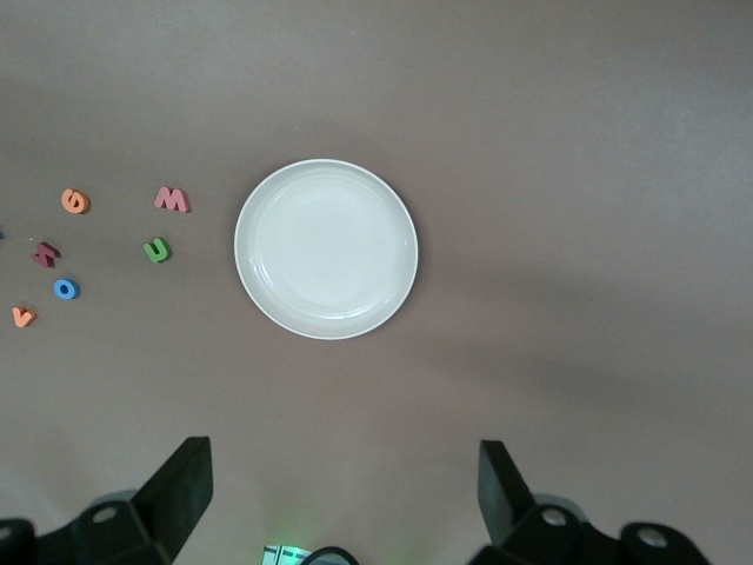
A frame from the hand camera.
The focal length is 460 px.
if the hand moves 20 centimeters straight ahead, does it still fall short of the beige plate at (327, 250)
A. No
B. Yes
B
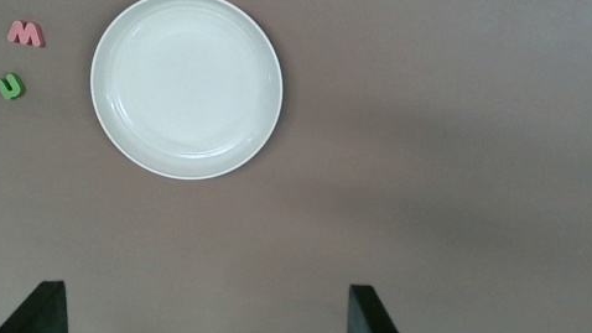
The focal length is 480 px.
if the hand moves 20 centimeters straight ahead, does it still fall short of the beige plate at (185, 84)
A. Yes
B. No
A
